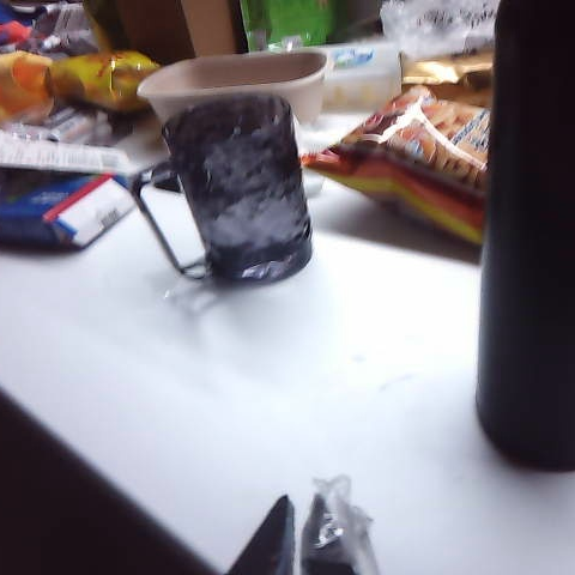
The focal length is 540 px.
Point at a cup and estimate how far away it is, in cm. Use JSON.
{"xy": [234, 161], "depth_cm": 29.8}
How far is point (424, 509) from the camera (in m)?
0.218
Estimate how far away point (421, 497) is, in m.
0.222
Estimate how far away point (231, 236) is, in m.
0.326
